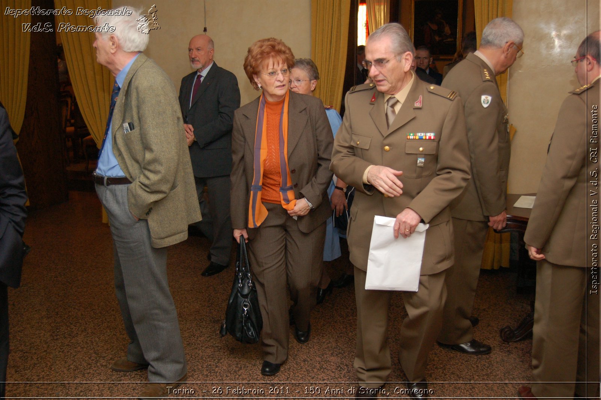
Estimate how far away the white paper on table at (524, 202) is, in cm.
360.5
